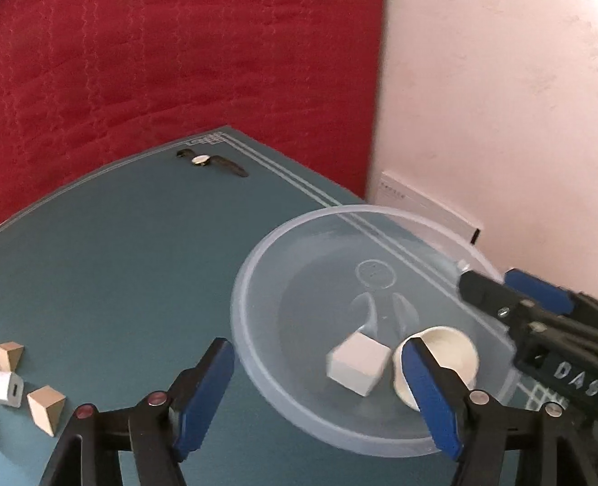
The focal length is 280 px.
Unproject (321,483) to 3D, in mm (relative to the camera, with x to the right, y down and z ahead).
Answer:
(10, 137, 116)

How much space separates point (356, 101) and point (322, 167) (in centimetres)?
23.7

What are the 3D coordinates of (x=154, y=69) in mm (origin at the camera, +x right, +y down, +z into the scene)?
(-300, -359, 437)

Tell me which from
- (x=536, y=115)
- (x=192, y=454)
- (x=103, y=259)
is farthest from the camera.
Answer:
(x=536, y=115)

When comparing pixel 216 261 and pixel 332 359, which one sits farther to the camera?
pixel 216 261

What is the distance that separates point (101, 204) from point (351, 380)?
413mm

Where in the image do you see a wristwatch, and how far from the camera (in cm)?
[210, 161], 42.9 cm

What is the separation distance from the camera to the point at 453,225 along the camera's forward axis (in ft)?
2.434

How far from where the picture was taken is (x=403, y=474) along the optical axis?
0.381 ft

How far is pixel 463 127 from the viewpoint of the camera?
61.5 centimetres

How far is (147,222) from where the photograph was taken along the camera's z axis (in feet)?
1.017

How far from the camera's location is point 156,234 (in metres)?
0.293

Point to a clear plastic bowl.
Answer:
[273, 384]

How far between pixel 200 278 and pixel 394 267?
0.591 ft

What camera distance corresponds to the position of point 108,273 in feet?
0.798

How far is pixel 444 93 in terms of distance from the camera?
619mm

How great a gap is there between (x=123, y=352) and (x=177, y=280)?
85 millimetres

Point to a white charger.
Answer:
(3, 386)

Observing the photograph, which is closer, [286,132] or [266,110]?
[266,110]

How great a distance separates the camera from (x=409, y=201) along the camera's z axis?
86.3 cm

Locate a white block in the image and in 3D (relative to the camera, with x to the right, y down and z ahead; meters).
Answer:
[357,368], at (0.033, 0.071, 0.145)
